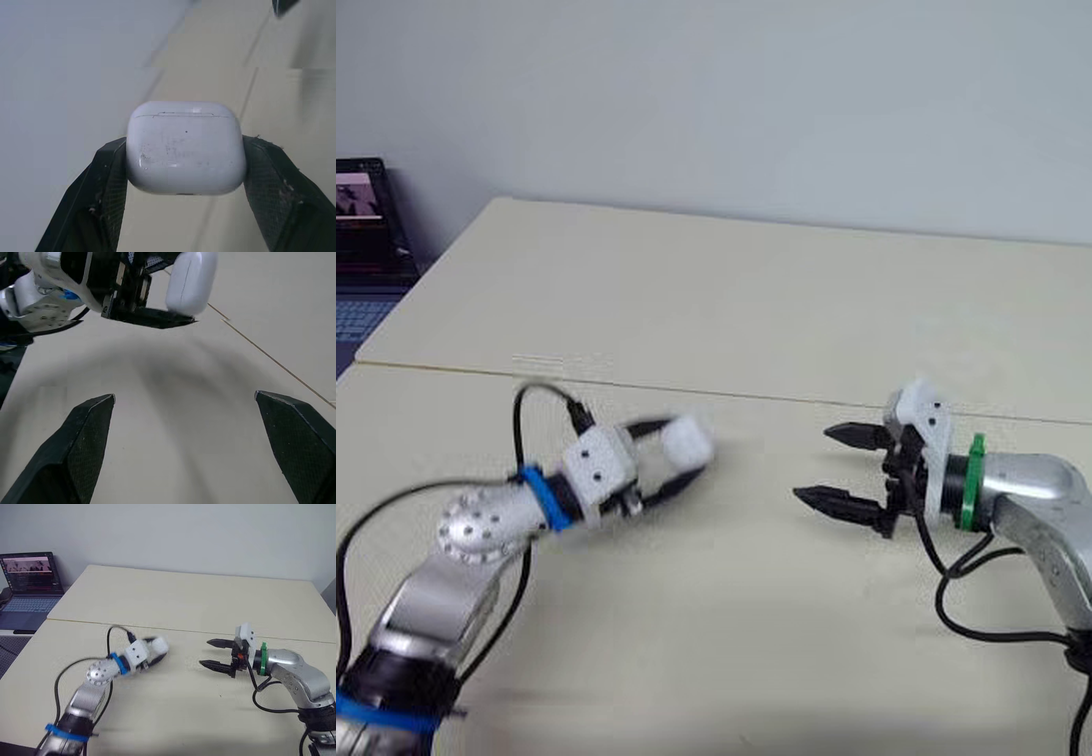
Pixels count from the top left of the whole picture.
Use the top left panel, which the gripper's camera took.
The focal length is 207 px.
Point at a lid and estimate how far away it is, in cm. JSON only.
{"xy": [184, 108], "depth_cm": 9.2}
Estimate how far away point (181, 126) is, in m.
0.085
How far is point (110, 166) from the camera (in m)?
0.069
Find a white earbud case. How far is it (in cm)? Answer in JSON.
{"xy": [185, 147], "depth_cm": 8.0}
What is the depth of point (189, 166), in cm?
7.7
